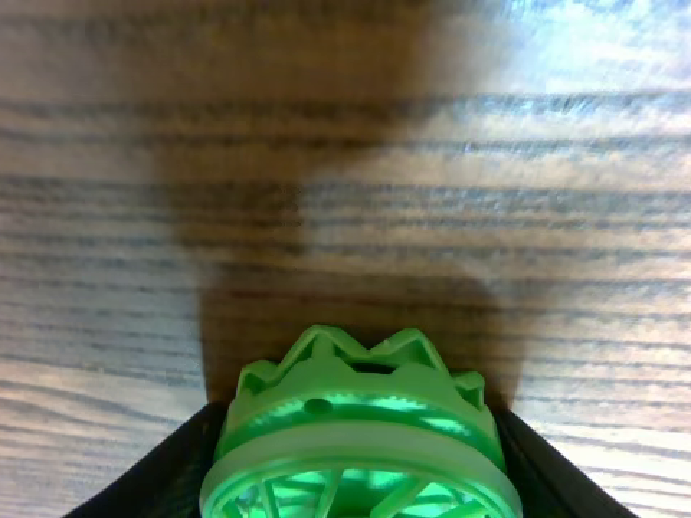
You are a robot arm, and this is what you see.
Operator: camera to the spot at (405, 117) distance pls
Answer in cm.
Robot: 6.1 centimeters
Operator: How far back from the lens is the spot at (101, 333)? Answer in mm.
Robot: 86 millimeters
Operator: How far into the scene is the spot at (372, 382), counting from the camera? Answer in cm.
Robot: 7.2 centimeters
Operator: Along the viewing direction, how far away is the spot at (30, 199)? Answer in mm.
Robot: 71 millimeters
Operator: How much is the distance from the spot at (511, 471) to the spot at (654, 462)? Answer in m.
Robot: 0.049 meters
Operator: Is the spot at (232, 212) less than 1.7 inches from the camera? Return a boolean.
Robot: False
